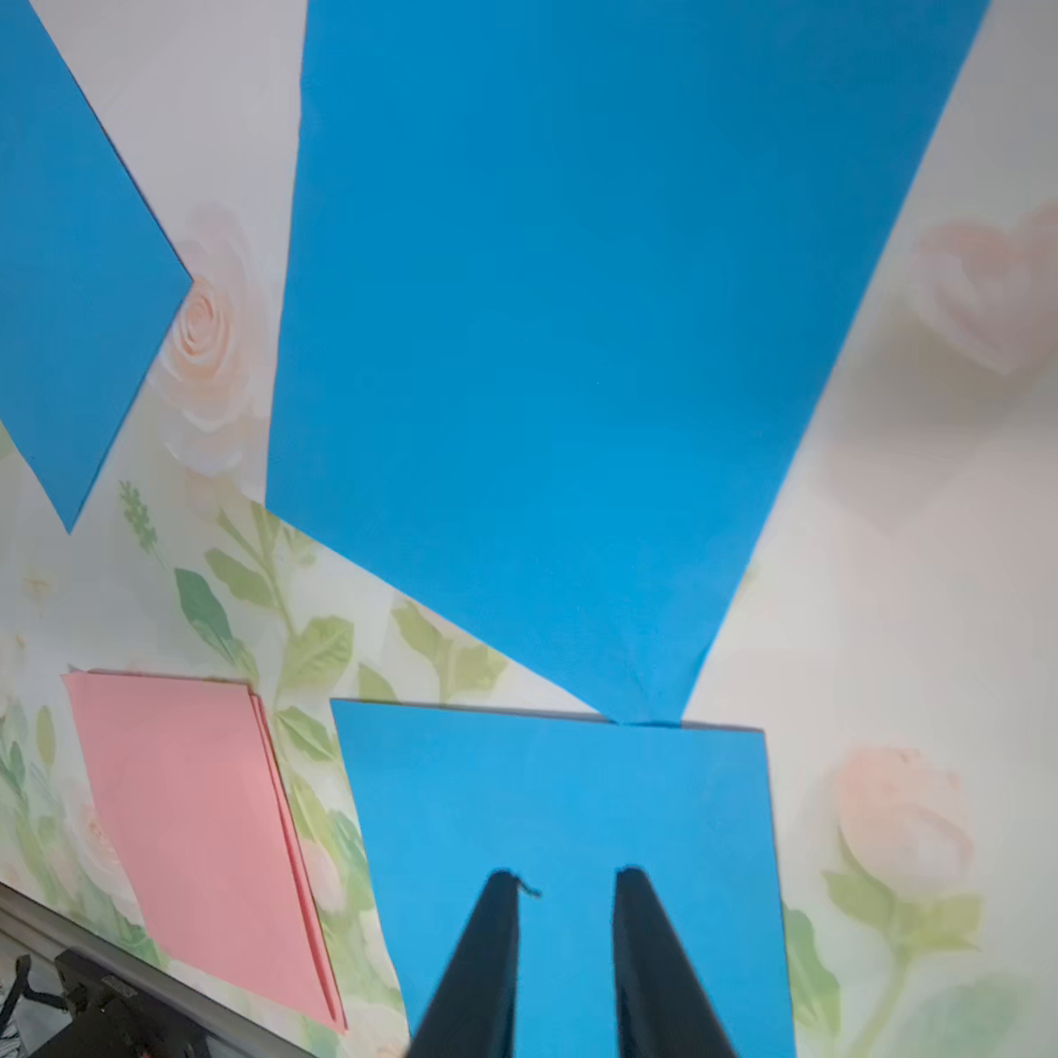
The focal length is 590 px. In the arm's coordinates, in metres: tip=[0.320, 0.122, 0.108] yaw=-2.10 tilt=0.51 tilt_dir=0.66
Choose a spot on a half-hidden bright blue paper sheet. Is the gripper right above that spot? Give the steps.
Half-hidden bright blue paper sheet: pixel (565, 802)
Where the gripper would land: (722, 645)
Gap right in the picture ≈ -0.053 m
Gap up in the picture ≈ -0.070 m
Picture right, in the arm's axes = (cos(yaw), sin(yaw)) = (cos(-2.10), sin(-2.10)) = (-0.505, -0.863)
Picture up, in the arm's axes = (-sin(yaw), cos(yaw)) = (0.863, -0.505)
Move = gap right · picture right + gap up · picture up = -0.053 · (-0.505, -0.863) + (-0.070) · (0.863, -0.505) = (-0.034, 0.081) m
Goal = tip + move = (0.320, 0.122) + (-0.034, 0.081) = (0.286, 0.203) m
Length of the move = √((-0.034)² + 0.081²) = 0.088 m
Lined up (within 0.02 m)? 0.088 ≥ 0.02, so no
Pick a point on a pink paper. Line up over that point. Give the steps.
Pink paper: pixel (189, 795)
Where the gripper would land: (722, 645)
Gap right in the picture ≈ -0.295 m
Gap up in the picture ≈ -0.148 m
Picture right, in the arm's axes = (cos(yaw), sin(yaw)) = (cos(-2.10), sin(-2.10)) = (-0.505, -0.863)
Picture up, in the arm's axes = (-sin(yaw), cos(yaw)) = (0.863, -0.505)
Move = gap right · picture right + gap up · picture up = -0.295 · (-0.505, -0.863) + (-0.148) · (0.863, -0.505) = (0.021, 0.329) m
Goal = tip + move = (0.320, 0.122) + (0.021, 0.329) = (0.341, 0.451) m
Length of the move = √(0.021² + 0.329²) = 0.330 m
Already lined up (within 0.02 m)? 0.330 ≥ 0.02, so no
